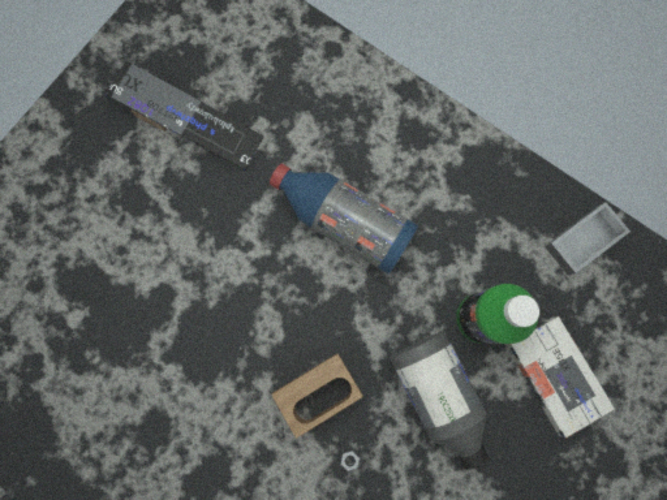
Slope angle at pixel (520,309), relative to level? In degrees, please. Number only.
0
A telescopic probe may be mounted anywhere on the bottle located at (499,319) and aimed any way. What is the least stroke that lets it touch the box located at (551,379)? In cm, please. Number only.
1.0
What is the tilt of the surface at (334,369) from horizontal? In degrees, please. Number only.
0
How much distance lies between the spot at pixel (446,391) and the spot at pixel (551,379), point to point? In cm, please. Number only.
14.4
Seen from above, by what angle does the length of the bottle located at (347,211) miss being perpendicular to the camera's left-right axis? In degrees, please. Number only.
60
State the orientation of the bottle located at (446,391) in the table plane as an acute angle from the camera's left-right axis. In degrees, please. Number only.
64
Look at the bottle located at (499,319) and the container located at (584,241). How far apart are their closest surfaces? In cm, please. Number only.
8.9
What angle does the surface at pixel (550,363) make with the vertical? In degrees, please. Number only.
90
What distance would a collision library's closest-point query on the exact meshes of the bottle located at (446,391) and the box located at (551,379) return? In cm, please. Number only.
6.8
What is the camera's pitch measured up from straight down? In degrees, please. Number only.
10
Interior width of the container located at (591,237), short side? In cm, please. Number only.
3.7
